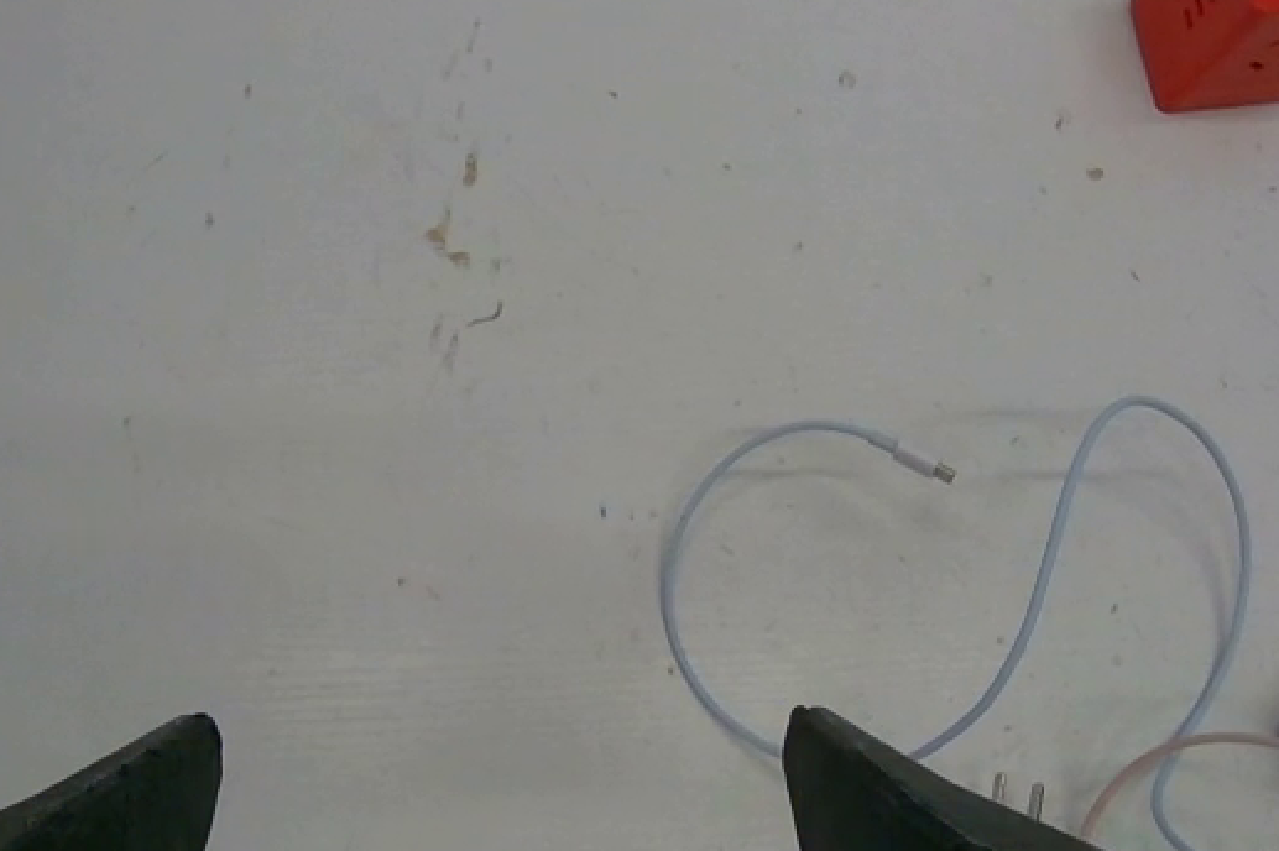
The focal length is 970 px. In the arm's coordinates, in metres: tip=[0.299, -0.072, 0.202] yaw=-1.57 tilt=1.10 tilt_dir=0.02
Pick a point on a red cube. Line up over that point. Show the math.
Red cube: pixel (1235, 33)
Where the gripper would land: (541, 779)
Gap right in the image ≈ 0.256 m
Gap up in the image ≈ 0.269 m
Image right, in the arm's axes = (cos(yaw), sin(yaw)) = (cos(-1.57), sin(-1.57)) = (0.001, -1.000)
Image up, in the arm's axes = (-sin(yaw), cos(yaw)) = (1.000, 0.001)
Move = gap right × image right + gap up × image up = 0.256 × (0.001, -1.000) + 0.269 × (1.000, 0.001) = (0.269, -0.256) m
Target = tip + move = (0.299, -0.072) + (0.269, -0.256) = (0.568, -0.328) m
Distance to move = √(0.269² + (-0.256)²) = 0.371 m
Lined up before the move (within 0.02 m)? 0.371 ≥ 0.02, so no
